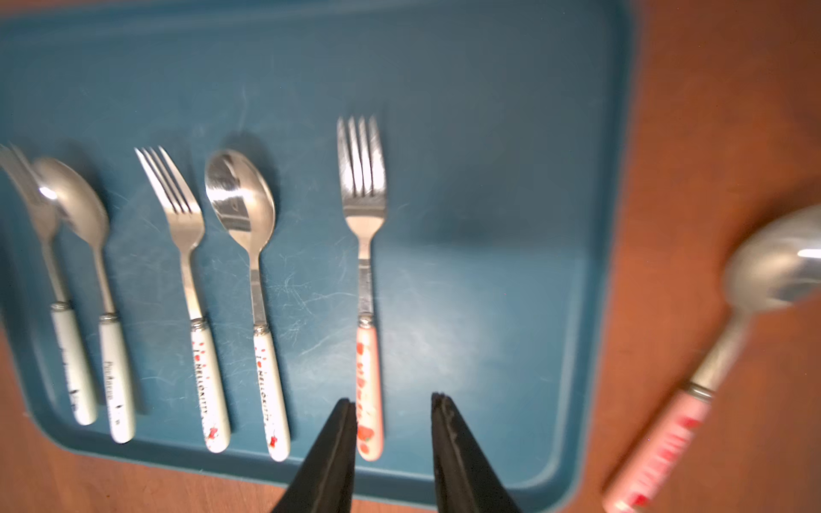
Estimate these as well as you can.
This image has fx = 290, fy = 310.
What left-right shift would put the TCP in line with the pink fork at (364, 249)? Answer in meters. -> Left by 0.020 m
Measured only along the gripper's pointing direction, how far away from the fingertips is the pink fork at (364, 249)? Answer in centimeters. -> 8.2 cm
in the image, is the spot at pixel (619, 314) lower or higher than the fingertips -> Higher
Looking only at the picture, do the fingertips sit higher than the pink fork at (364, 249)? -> No
